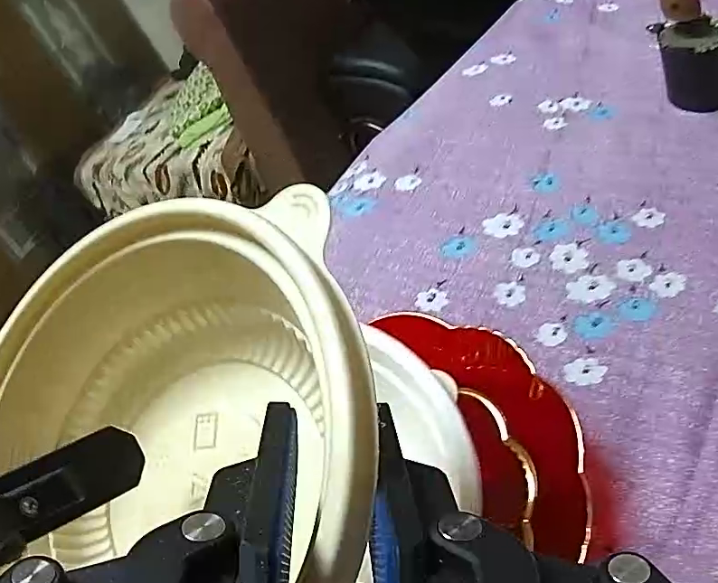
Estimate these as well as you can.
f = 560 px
sensor-to-white bowl seen at (419, 409) distance = 7.1 in.
the dark cup distance to camera = 12.9 in.
